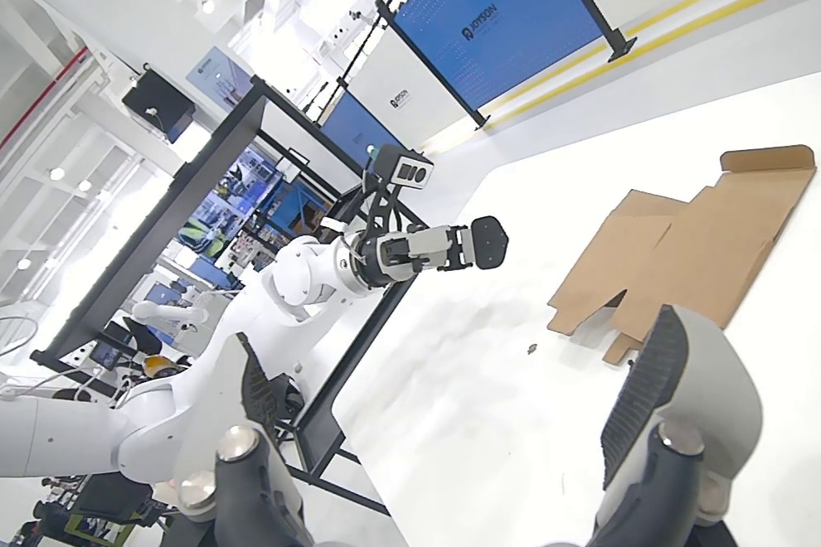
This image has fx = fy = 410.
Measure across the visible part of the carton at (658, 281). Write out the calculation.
Physical span ≈ 22.8 cm
Opposite edges: (605, 360), (748, 149)
Span in pixels = √((748 - 605)² + (360 - 149)²) = 255 px
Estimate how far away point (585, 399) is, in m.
0.355
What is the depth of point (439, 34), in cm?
222.0
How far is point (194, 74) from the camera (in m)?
2.949
